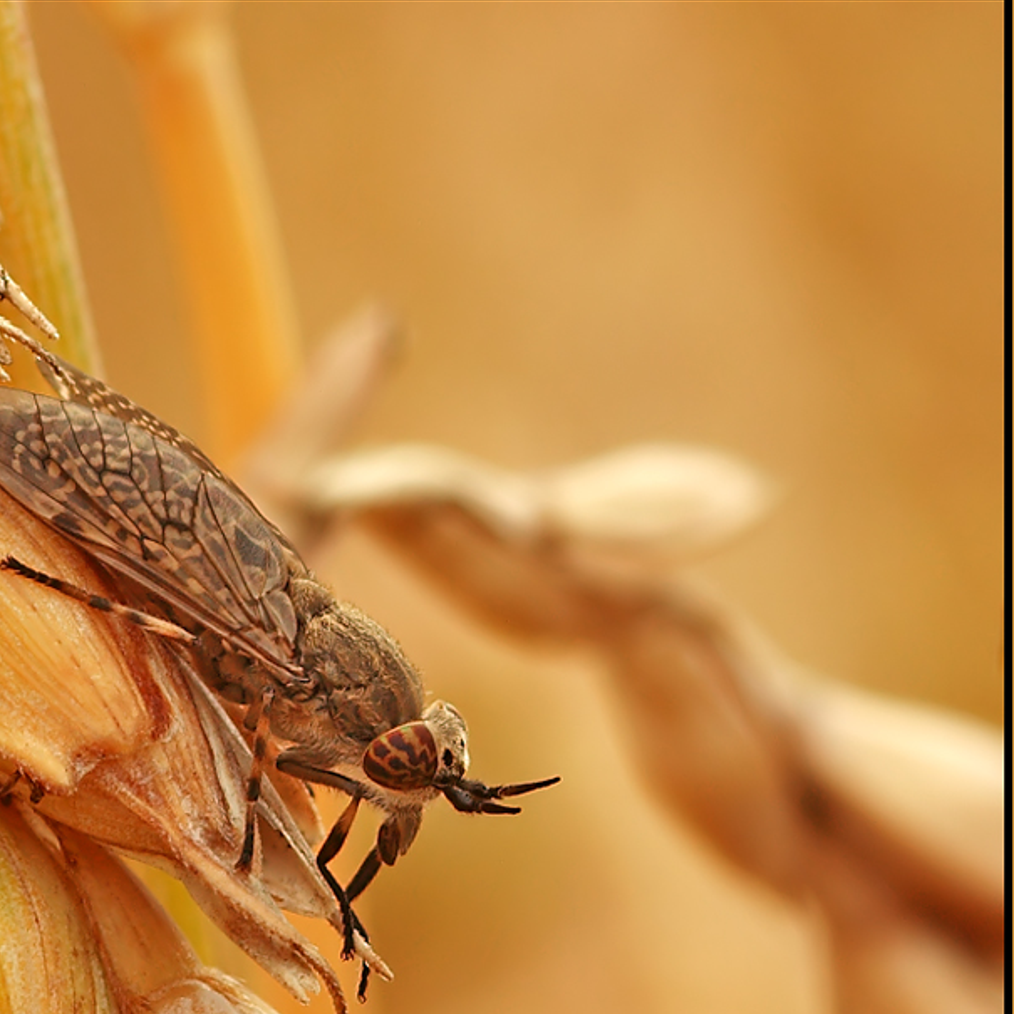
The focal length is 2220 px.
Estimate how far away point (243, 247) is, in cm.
4.9
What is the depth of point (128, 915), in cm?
2.7
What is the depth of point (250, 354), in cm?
5.1
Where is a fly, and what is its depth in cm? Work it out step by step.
Location: (233, 610)
Opposite edges: (12, 389), (465, 812)
Span in pixels = √((465 − 12)² + (812 − 389)²) = 620 px
Actual span ≈ 1.0 cm
Depth = focal length × actual span / span in pixels = 2220 × 1.0 / 620 = 3.6 cm
